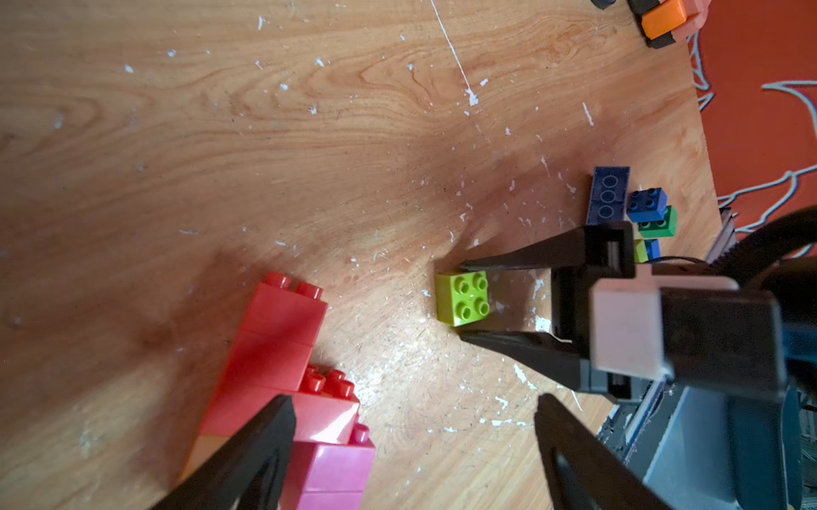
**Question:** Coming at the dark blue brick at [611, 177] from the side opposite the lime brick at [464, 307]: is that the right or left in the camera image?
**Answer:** right

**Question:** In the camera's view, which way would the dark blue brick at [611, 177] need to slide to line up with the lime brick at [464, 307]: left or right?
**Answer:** left

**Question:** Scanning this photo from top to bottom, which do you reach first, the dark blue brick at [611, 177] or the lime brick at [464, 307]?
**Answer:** the dark blue brick

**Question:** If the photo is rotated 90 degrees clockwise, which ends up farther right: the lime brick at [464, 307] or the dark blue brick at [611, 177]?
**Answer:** the dark blue brick

